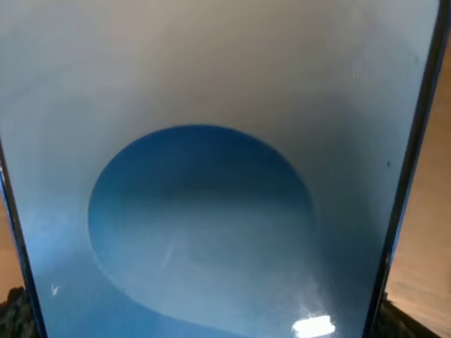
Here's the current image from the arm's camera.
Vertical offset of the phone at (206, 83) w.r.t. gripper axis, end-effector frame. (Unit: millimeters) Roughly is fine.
56 millimeters up
